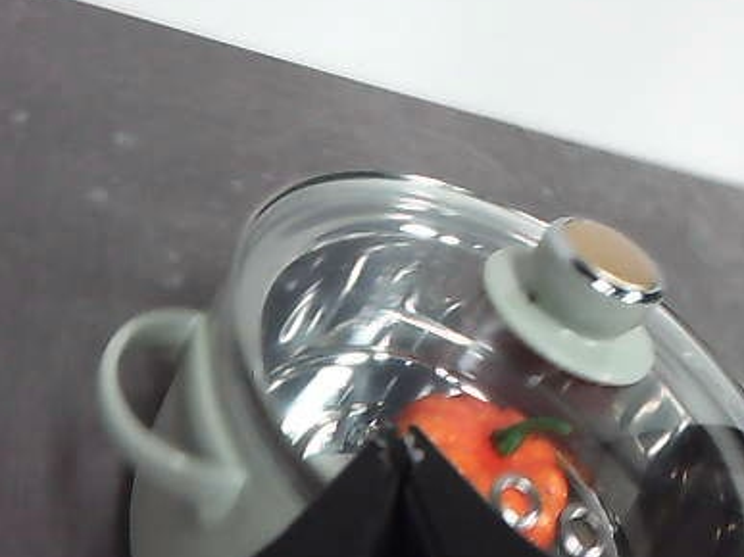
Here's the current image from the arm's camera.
Give the distance from the end effector fingertips to the lid knob at (587,289). Answer in m. No need to be exact.

0.17

Give the distance from the end effector fingertips to the pumpkin at (466,436). Answer in m. No need to be exact.

0.23

Give the distance from the end effector fingertips to the steamer at (183,454). Answer in m. No need to be exact.

0.14

